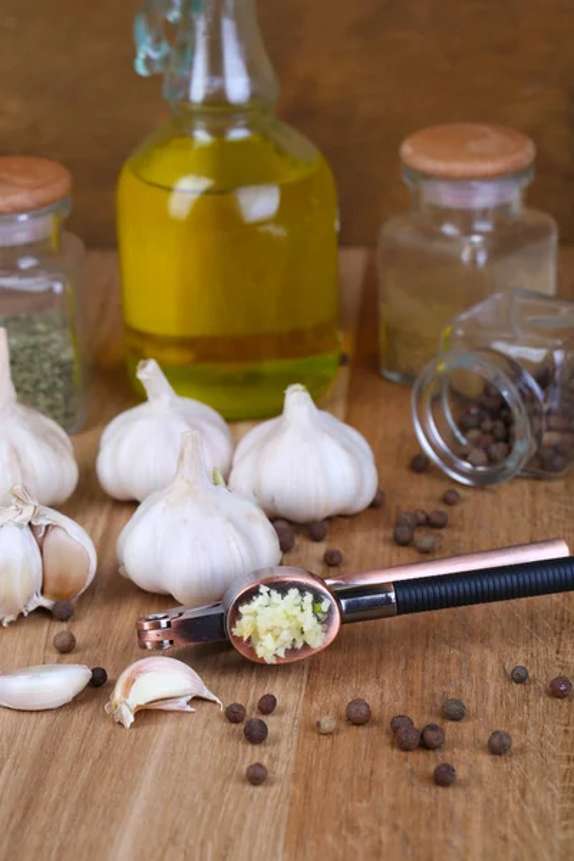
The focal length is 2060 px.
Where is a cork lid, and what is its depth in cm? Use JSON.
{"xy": [467, 151], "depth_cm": 73.4}
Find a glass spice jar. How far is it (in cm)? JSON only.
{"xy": [457, 238], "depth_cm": 74.9}
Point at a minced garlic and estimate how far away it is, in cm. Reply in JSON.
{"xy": [281, 622], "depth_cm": 59.6}
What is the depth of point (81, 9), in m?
0.85
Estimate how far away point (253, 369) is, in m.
0.75
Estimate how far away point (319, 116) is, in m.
0.87
